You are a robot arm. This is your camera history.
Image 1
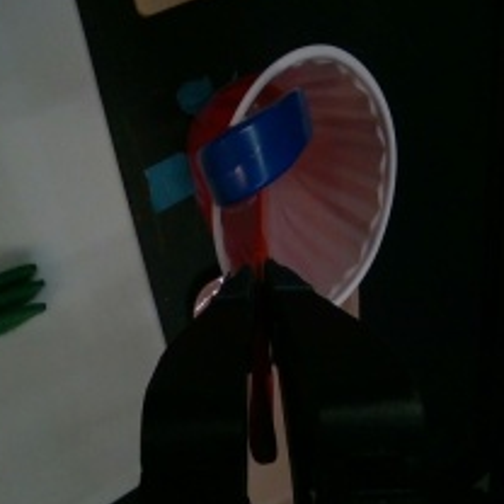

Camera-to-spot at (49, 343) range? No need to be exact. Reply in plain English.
Roughly 248 mm from the viewpoint.
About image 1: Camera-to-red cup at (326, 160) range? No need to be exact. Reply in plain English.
The depth is 234 mm.
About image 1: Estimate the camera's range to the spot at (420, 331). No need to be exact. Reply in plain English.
Roughly 409 mm from the viewpoint.
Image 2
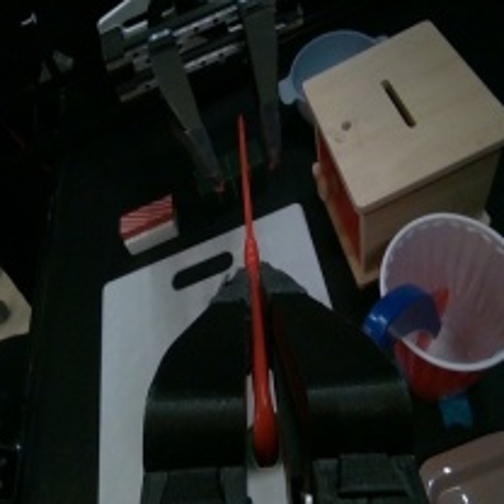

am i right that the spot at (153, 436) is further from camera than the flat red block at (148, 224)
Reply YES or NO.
NO
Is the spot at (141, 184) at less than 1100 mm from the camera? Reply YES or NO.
YES
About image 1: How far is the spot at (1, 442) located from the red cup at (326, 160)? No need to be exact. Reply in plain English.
I get 254 mm.
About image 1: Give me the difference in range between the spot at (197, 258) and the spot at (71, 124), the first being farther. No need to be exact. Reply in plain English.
56 mm.
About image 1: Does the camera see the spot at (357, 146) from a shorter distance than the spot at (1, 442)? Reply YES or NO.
YES
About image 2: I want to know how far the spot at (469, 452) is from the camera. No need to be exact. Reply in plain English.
Its depth is about 326 mm.
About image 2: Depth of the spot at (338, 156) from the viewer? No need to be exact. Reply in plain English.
Maybe 368 mm.
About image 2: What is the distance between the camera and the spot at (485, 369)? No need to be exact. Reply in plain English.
I'd estimate 261 mm.
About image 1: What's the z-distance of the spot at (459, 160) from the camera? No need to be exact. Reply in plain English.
376 mm or so.
